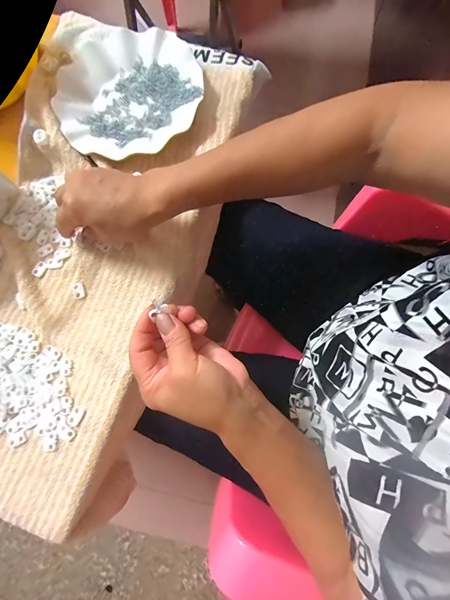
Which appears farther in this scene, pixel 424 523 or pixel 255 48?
pixel 255 48

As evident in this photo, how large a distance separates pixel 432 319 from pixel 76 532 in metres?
0.39

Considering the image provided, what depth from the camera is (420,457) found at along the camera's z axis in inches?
6.37

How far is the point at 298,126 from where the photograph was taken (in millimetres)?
233

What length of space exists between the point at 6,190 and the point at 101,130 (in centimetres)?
13.3

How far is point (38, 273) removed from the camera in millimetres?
328

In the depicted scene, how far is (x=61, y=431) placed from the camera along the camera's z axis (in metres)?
0.29

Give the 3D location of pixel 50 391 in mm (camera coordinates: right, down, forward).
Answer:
(-186, 97, 297)

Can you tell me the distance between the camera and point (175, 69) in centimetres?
35.6

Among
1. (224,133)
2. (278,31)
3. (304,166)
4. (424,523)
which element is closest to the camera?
(424,523)

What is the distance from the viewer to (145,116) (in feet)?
1.17

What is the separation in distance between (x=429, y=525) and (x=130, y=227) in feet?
0.98

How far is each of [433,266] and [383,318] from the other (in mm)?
122

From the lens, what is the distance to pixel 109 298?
319mm

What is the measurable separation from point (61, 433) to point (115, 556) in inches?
26.59

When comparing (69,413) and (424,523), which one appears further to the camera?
(69,413)

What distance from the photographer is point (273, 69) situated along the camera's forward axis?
3.679ft

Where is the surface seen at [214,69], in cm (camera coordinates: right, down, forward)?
(-1.4, -30.8, 37.1)

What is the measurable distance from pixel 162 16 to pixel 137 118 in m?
1.04

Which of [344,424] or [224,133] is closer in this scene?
[344,424]

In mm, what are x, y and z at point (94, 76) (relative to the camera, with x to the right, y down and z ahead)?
(-173, -294, 367)

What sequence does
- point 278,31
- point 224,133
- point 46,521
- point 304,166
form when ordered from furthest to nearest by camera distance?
point 278,31 → point 224,133 → point 46,521 → point 304,166

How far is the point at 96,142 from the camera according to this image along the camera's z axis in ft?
1.13
